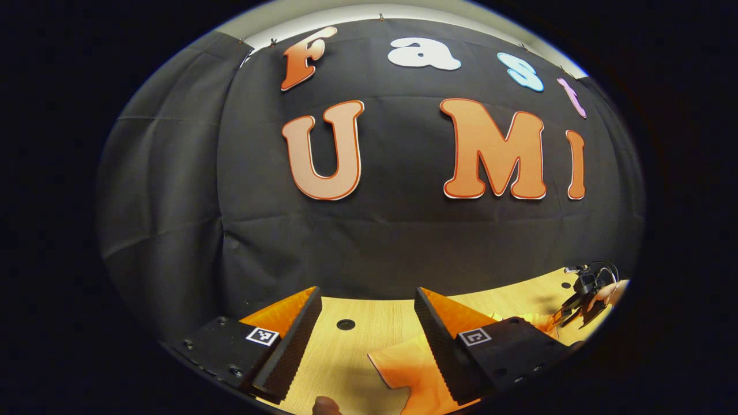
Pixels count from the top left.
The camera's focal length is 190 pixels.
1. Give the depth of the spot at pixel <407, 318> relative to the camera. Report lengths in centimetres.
46.7 centimetres
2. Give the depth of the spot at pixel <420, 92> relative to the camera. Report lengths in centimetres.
39.0 centimetres
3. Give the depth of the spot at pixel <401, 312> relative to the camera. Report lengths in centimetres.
50.4 centimetres
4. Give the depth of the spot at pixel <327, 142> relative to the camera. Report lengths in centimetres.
48.6 centimetres
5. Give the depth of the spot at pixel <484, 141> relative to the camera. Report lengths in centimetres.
38.4 centimetres
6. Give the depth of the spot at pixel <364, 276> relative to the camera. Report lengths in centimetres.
57.3 centimetres
